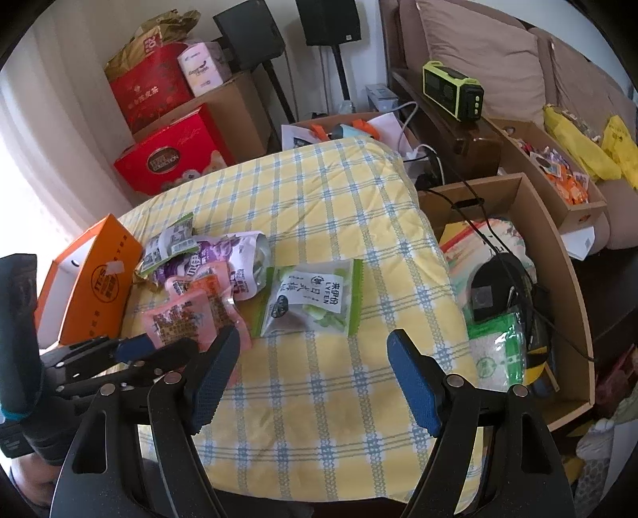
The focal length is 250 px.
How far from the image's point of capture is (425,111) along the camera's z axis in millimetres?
426

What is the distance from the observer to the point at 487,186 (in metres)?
0.314

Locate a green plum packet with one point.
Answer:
[315,297]

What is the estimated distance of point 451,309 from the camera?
156 mm

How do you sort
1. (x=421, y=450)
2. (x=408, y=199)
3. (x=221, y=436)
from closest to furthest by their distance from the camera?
(x=421, y=450) → (x=221, y=436) → (x=408, y=199)

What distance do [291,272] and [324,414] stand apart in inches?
4.15

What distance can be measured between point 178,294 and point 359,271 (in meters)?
0.145

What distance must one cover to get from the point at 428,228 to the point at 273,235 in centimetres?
14.6

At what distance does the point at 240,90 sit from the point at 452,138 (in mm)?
539

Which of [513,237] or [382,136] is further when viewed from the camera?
[382,136]

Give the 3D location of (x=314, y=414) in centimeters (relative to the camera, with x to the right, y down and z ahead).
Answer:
(0.1, 9.9, 13.9)

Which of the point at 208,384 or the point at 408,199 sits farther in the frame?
the point at 408,199

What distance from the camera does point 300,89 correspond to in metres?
0.806

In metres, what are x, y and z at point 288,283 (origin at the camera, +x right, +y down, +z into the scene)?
(-0.017, 0.014, 0.176)

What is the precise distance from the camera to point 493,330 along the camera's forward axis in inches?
10.82

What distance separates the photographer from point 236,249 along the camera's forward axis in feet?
0.639

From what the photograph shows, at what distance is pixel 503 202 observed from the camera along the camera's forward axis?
33.4 centimetres

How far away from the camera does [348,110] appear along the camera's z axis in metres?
0.706
